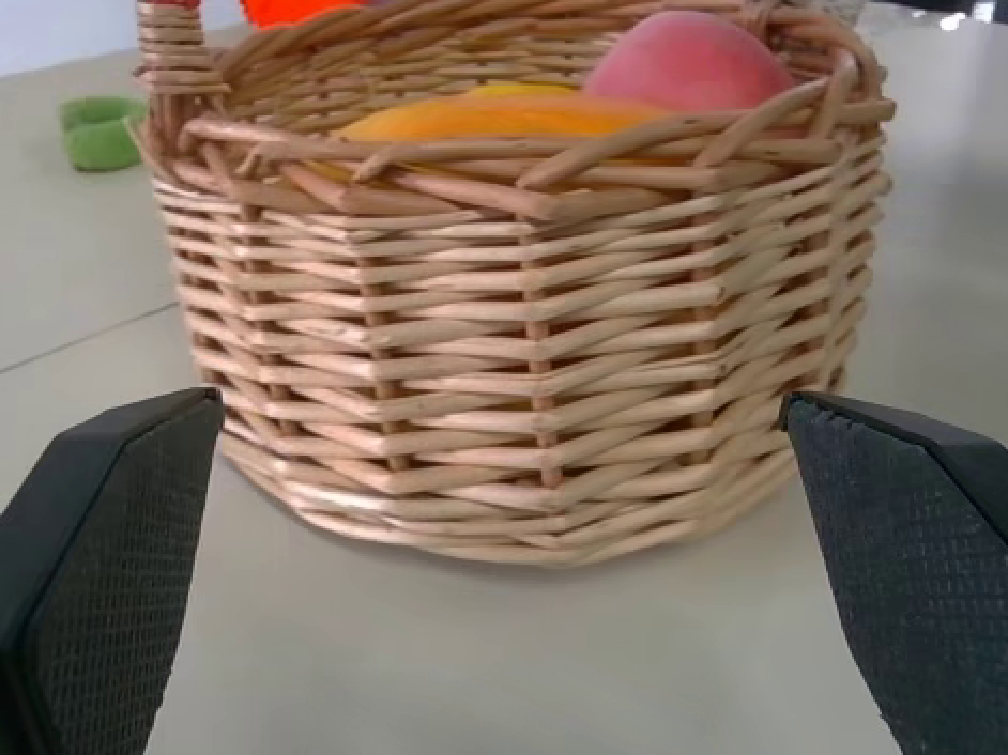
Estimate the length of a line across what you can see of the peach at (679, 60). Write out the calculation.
Physical size ≈ 4.7 cm
Endpoints: (602, 60), (777, 60)
Apparent size = 777 − 602 = 175 px
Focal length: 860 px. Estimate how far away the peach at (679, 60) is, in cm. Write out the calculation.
Distance from the camera = focal length × physical size ÷ apparent size = 860 × 4.7 ÷ 175 = 23.1 cm
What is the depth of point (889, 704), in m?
0.08
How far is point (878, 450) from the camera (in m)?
0.08
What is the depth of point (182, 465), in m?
0.09
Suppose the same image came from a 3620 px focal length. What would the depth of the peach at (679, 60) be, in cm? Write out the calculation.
Distance from the camera = focal length × physical size ÷ apparent size = 3620 × 4.7 ÷ 175 = 97.2 cm
